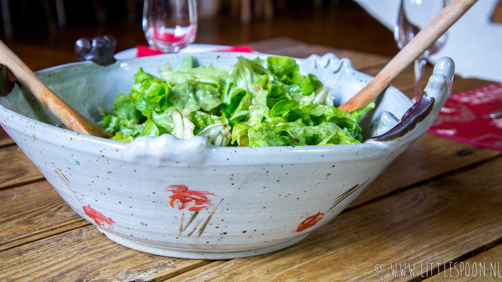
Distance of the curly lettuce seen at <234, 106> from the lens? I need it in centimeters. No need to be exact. about 63 centimeters
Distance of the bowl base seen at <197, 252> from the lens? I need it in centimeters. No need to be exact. about 53 centimeters
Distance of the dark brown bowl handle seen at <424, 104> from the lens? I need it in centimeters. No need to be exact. about 47 centimeters
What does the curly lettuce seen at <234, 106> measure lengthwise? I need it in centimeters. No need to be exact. about 25 centimeters
